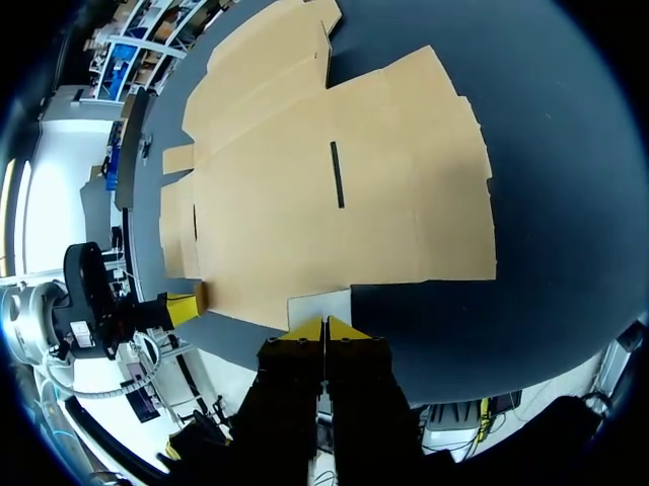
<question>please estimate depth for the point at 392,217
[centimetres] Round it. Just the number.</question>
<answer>11</answer>
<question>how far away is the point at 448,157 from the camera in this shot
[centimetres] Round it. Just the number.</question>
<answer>10</answer>
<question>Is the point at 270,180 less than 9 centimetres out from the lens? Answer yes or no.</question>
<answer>No</answer>
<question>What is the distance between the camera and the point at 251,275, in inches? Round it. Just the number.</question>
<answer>7</answer>
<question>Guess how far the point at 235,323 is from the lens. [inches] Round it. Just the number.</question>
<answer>8</answer>
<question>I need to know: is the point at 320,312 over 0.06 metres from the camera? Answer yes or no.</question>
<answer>Yes</answer>
